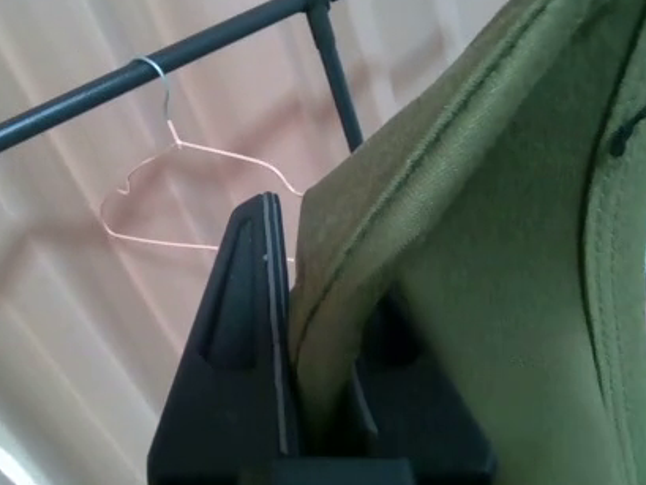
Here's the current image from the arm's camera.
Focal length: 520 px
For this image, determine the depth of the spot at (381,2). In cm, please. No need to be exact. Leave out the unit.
79
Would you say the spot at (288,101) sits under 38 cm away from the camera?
Nope
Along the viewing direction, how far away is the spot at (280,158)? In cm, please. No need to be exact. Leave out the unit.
78
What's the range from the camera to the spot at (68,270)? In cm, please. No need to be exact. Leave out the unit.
63
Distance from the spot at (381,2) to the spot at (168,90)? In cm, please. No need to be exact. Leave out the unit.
36
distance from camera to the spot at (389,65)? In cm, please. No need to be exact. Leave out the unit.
83
